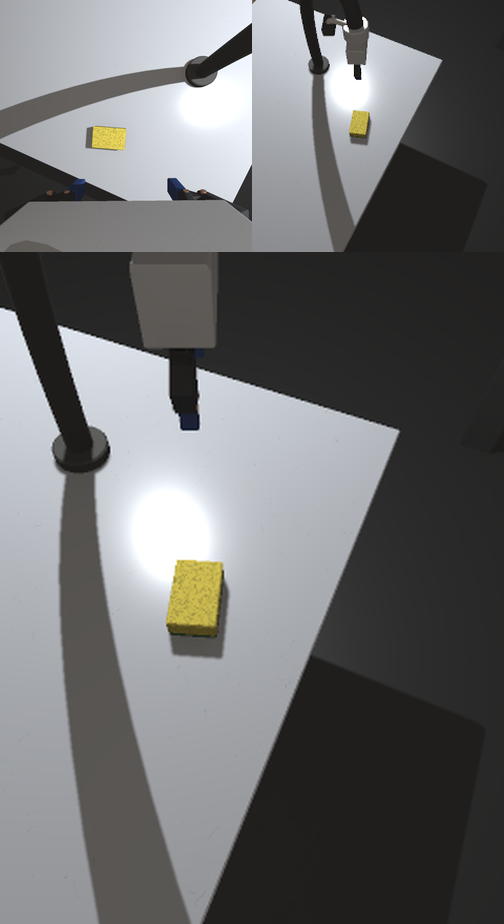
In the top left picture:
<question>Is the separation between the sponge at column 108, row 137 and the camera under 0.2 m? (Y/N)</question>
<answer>N</answer>
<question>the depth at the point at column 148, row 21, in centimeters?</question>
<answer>Estimated at 44.9 cm.</answer>
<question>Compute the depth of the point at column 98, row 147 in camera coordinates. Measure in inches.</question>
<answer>Roughly 17.0 in from the viewpoint.</answer>
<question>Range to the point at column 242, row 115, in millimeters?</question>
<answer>Around 451 mm.</answer>
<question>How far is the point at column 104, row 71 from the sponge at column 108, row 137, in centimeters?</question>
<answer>roughly 21.2 cm</answer>
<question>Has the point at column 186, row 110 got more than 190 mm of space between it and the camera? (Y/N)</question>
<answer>Y</answer>
